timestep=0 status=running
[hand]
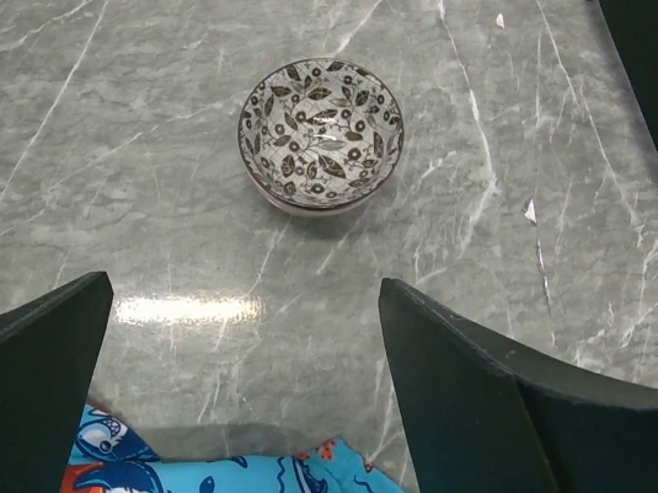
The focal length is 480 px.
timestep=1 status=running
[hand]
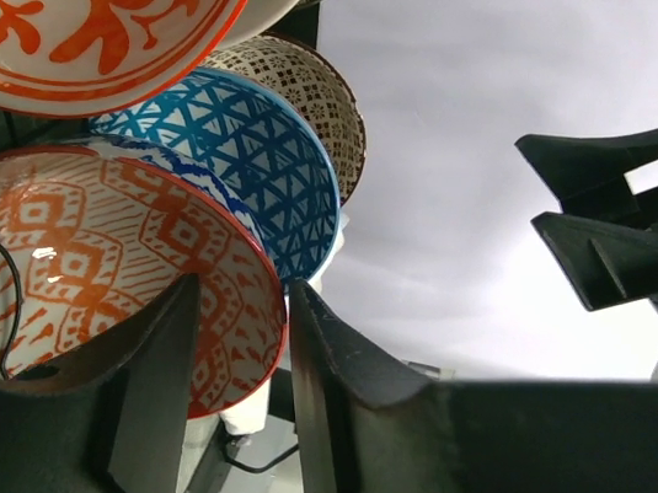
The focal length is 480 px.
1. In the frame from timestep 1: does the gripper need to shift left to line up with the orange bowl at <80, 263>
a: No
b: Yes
b
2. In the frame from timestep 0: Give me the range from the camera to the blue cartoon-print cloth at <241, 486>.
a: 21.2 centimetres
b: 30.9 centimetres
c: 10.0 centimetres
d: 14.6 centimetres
b
